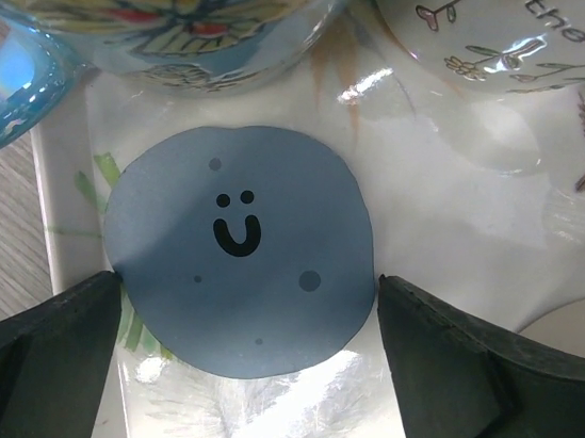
Ignore everything else; how wide is the small coaster @ (238,227) (cm)? Roughly is fine. Answer in JSON.
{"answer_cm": 9}
